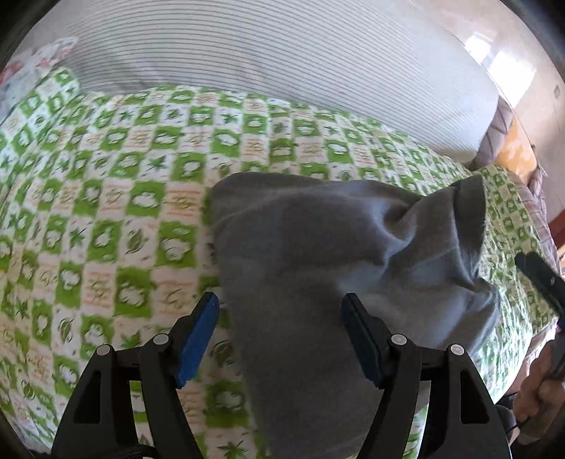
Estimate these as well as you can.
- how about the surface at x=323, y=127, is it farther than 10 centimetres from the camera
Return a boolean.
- True
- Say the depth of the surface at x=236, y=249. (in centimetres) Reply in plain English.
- The camera's distance to the surface at x=236, y=249 comes out to 14.7 centimetres.
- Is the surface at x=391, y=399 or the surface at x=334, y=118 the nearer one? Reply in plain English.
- When the surface at x=391, y=399 and the surface at x=334, y=118 are compared by distance to the camera, the closer is the surface at x=391, y=399.
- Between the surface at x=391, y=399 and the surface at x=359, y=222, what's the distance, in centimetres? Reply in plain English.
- The 3D distance between the surface at x=391, y=399 and the surface at x=359, y=222 comes to 10.8 centimetres.
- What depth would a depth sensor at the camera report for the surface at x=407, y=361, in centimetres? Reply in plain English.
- The depth of the surface at x=407, y=361 is 5.7 centimetres.
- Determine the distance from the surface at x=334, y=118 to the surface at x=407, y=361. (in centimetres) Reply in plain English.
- Between the surface at x=334, y=118 and the surface at x=407, y=361, the distance is 32.9 centimetres.
